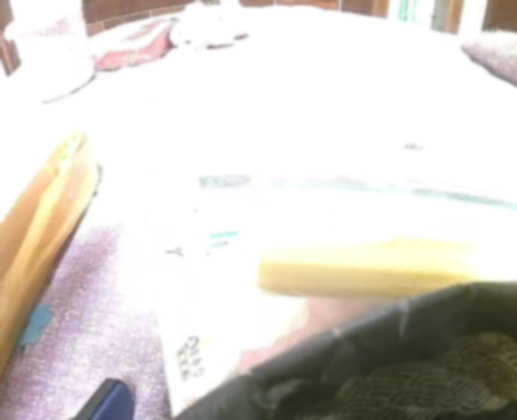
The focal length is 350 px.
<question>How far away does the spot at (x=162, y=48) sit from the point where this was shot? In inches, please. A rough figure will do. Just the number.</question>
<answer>14</answer>
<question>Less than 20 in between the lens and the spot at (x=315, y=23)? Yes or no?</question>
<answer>Yes.</answer>
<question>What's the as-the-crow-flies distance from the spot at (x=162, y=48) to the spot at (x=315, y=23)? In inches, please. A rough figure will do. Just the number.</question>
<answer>8</answer>
